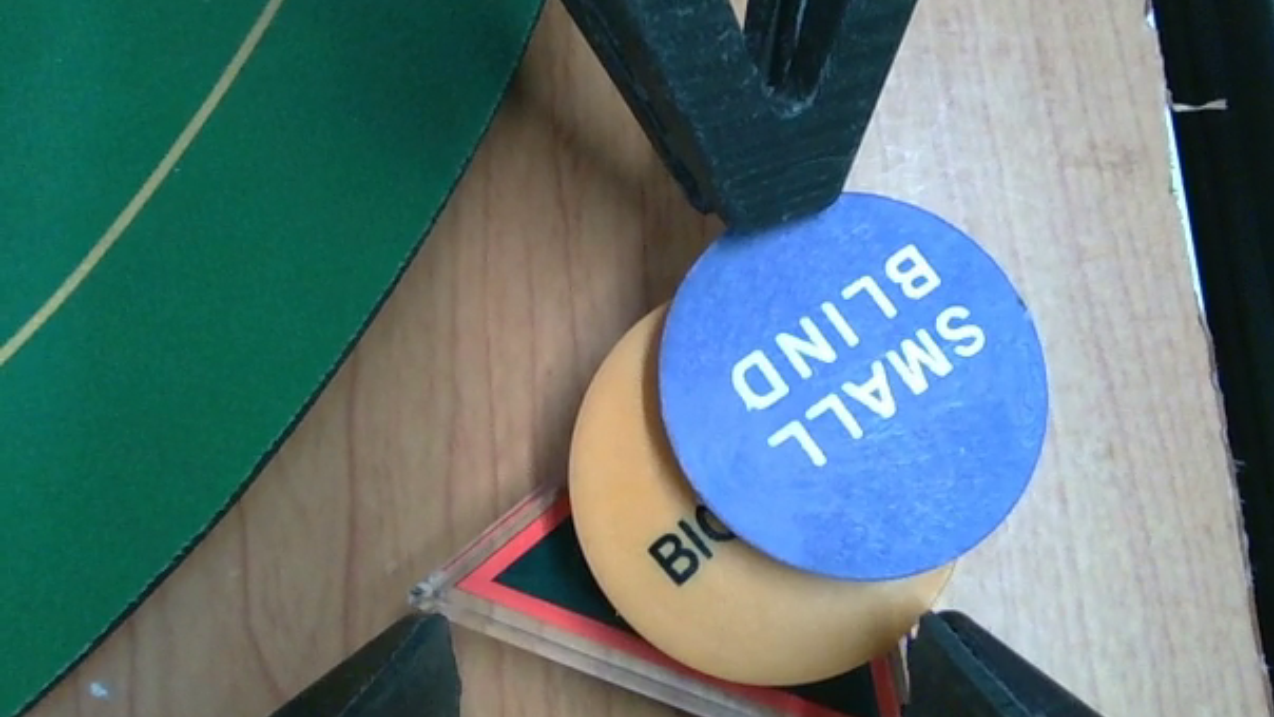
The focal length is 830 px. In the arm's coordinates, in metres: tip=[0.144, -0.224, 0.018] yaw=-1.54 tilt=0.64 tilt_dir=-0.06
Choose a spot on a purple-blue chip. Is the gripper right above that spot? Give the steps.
Purple-blue chip: pixel (855, 395)
Going straight down, the gripper lands at: (679, 667)
Error right in the image ≈ 0.020 m
Error up in the image ≈ 0.031 m
Image right, in the arm's axes = (cos(yaw), sin(yaw)) = (cos(-1.54), sin(-1.54)) = (0.031, -1.000)
Image up, in the arm's axes = (-sin(yaw), cos(yaw)) = (1.000, 0.031)
Move = error right * image right + error up * image up = 0.020 * (0.031, -1.000) + 0.031 * (1.000, 0.031) = (0.032, -0.019) m
Target = tip + move = (0.144, -0.224) + (0.032, -0.019) = (0.176, -0.243) m
Distance to move = sqrt(0.032^2 + (-0.019)^2) = 0.037 m
Lined up (within 0.02 m)? 0.037 >= 0.02, so no
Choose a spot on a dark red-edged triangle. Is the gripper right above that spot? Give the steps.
Dark red-edged triangle: pixel (536, 574)
Going straight down, the gripper lands at: (679, 667)
Error right in the image ≈ -0.018 m
Error up in the image ≈ 0.011 m
Image right, in the arm's axes = (cos(yaw), sin(yaw)) = (cos(-1.54), sin(-1.54)) = (0.031, -1.000)
Image up, in the arm's axes = (-sin(yaw), cos(yaw)) = (1.000, 0.031)
Move = error right * image right + error up * image up = -0.018 * (0.031, -1.000) + 0.011 * (1.000, 0.031) = (0.010, 0.018) m
Target = tip + move = (0.144, -0.224) + (0.010, 0.018) = (0.154, -0.206) m
Distance to move = sqrt(0.010^2 + 0.018^2) = 0.021 m
Lined up (within 0.02 m)? 0.021 >= 0.02, so no
